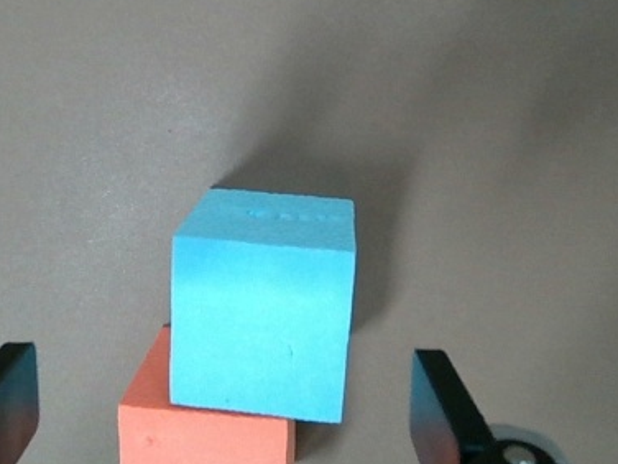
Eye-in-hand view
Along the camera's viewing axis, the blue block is 20.5 centimetres out.
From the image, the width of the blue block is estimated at 5.8 centimetres.
